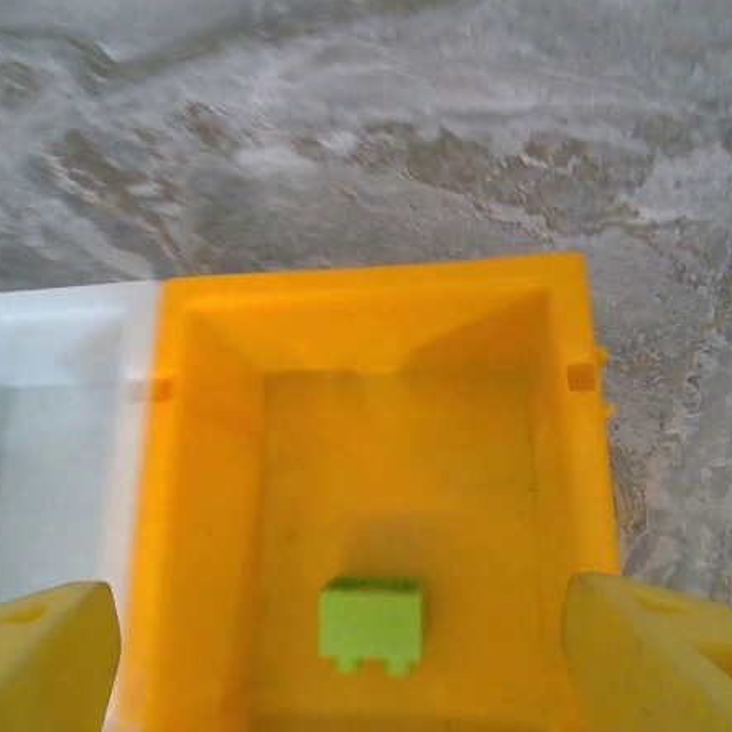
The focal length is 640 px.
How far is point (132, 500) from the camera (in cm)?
17.4
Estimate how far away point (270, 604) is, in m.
0.23
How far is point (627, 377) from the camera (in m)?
0.23
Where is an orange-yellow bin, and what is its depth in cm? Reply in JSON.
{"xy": [581, 433], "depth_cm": 15.5}
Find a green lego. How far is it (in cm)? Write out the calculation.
Location: (372, 624)
Endpoints: (319, 625), (421, 625)
Size in pixels = 421 - 319 = 102 px
Actual size ≈ 3.0 cm
Depth = focal length × actual size / size in pixels = 640 × 3.0 / 102 = 18.8 cm
